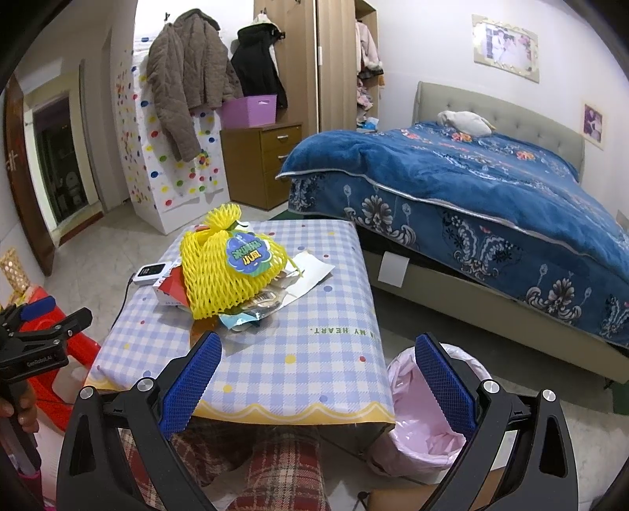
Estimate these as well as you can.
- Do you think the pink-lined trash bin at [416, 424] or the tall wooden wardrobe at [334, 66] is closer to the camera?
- The pink-lined trash bin.
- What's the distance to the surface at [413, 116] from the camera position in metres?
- About 2.06 m.
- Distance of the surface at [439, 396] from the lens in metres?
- About 0.08 m.
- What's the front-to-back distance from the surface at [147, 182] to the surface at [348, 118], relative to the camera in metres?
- About 0.54 m.
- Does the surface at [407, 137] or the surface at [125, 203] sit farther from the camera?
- The surface at [125, 203].
